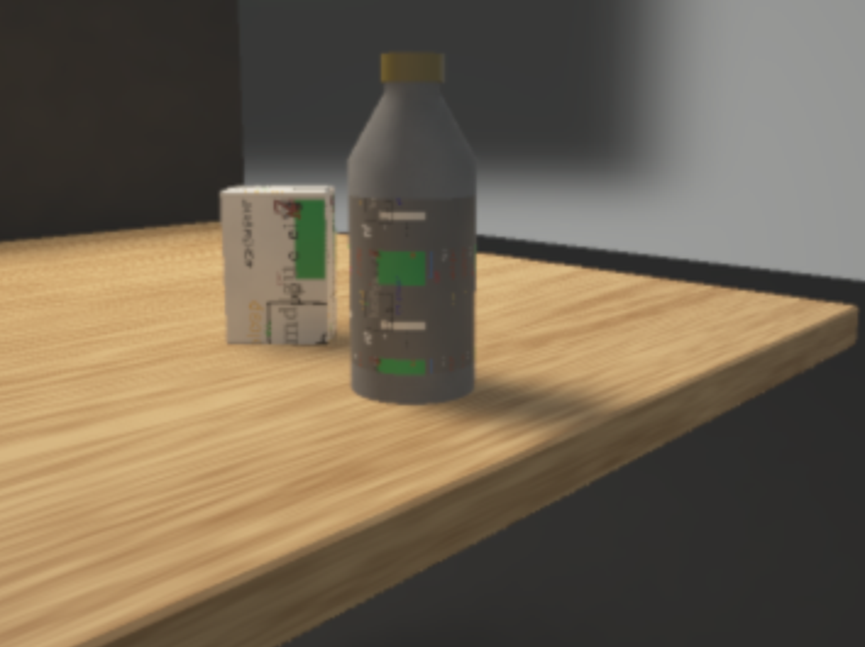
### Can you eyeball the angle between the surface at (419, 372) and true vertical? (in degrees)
1 degree

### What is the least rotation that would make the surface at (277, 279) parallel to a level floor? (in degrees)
90 degrees

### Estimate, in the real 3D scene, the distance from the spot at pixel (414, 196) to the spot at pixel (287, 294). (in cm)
15.1cm

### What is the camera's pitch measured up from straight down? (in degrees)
77 degrees

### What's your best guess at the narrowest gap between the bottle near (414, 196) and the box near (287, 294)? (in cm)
6.3cm

